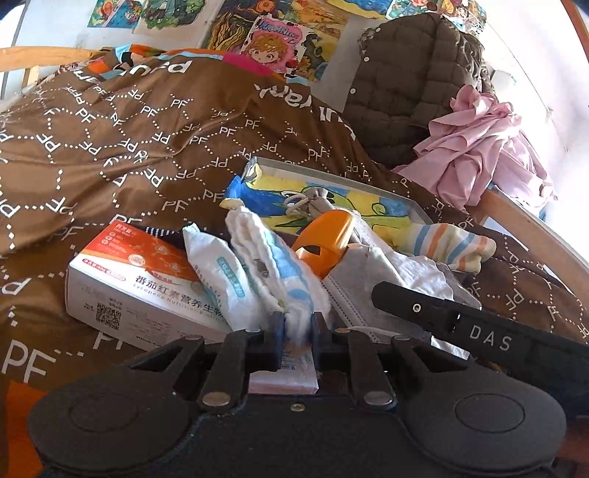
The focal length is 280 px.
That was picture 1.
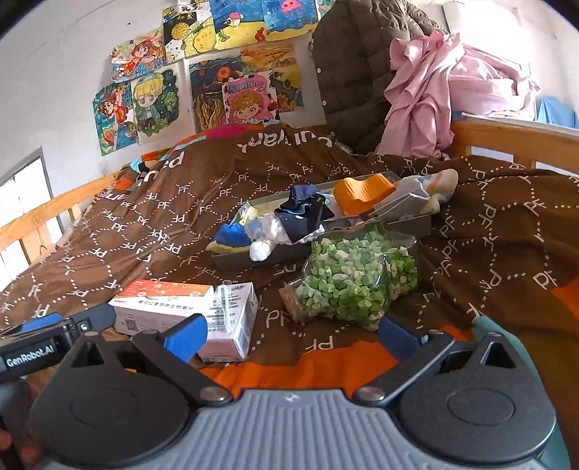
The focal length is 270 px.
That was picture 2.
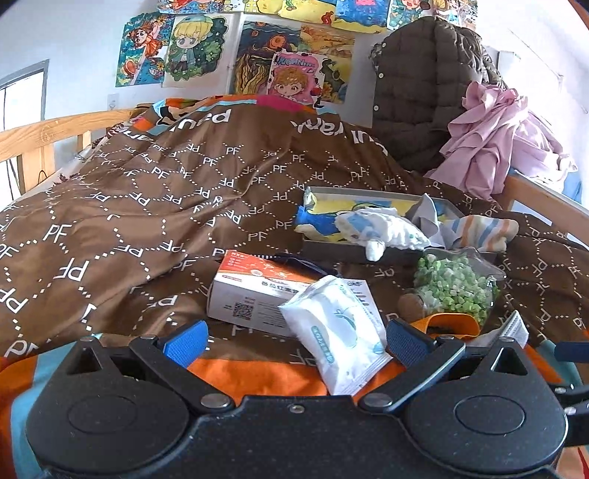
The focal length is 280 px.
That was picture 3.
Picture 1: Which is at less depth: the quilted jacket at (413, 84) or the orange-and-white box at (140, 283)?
The orange-and-white box
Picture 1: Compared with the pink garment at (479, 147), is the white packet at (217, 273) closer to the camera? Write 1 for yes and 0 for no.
1
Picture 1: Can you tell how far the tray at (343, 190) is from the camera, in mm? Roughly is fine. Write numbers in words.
Five hundred forty-six millimetres
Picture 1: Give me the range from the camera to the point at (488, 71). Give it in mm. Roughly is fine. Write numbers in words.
One thousand one hundred twenty-nine millimetres
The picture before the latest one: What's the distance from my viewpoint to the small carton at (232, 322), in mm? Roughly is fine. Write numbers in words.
Two hundred eighty-seven millimetres
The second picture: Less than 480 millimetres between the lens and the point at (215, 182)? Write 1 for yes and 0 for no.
0
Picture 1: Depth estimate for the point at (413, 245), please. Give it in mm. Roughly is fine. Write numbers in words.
Four hundred two millimetres
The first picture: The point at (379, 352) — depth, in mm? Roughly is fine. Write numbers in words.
Eighty-nine millimetres
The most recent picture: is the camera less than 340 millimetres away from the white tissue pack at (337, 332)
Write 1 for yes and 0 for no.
1
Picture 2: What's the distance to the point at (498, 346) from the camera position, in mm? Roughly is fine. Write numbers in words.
Sixty-seven millimetres
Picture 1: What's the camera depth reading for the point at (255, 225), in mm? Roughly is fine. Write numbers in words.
One hundred eighty-seven millimetres
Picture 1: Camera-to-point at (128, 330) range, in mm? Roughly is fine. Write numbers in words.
One hundred fifty-two millimetres
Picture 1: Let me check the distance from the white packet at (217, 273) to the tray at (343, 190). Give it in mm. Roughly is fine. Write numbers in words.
Four hundred twenty-eight millimetres
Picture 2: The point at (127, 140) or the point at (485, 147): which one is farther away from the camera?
The point at (127, 140)
